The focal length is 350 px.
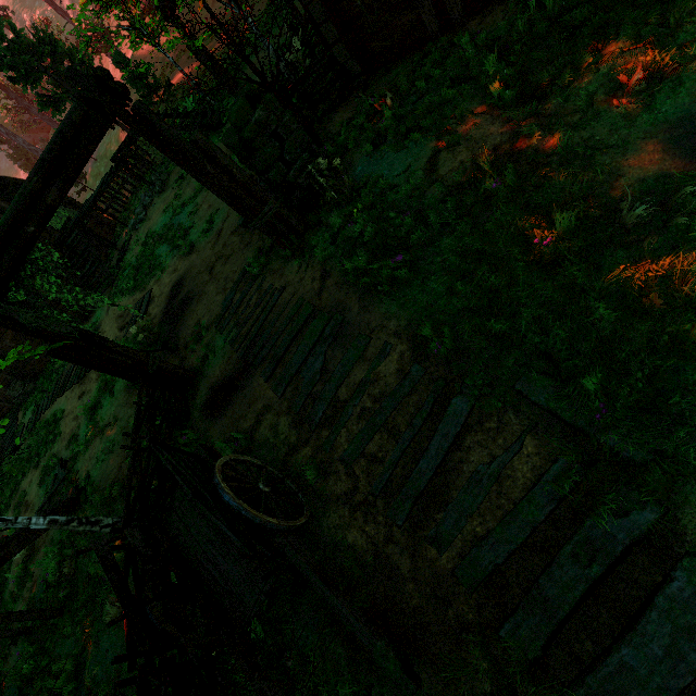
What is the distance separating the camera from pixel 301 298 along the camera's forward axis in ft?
19.4

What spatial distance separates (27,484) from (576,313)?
16.6 meters

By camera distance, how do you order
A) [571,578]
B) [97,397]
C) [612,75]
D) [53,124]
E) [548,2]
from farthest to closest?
1. [53,124]
2. [97,397]
3. [548,2]
4. [612,75]
5. [571,578]

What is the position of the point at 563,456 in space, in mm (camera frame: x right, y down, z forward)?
(1693, 848, 2729)

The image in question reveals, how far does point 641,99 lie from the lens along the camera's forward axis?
3.38m

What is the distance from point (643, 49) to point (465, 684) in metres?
6.05

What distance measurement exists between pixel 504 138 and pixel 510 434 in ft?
12.2

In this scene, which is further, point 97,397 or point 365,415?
point 97,397

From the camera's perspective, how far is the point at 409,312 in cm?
425

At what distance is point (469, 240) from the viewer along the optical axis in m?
4.05

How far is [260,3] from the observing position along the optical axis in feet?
68.1

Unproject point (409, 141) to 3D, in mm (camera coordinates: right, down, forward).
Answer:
(998, -3347, 5652)

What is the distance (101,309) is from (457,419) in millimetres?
17396

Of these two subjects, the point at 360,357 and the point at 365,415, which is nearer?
the point at 365,415

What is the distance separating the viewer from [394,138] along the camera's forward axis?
5.85 m

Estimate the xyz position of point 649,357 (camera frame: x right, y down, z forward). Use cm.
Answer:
(227, 7, 261)

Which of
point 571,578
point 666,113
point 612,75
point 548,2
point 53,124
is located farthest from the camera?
point 53,124

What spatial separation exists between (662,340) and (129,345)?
1064cm

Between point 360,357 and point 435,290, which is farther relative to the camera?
point 360,357

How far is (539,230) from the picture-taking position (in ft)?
11.0

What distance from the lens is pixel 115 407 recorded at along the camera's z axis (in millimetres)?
9289

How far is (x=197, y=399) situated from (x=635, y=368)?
21.7 ft

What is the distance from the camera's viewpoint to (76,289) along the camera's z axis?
5.63 m
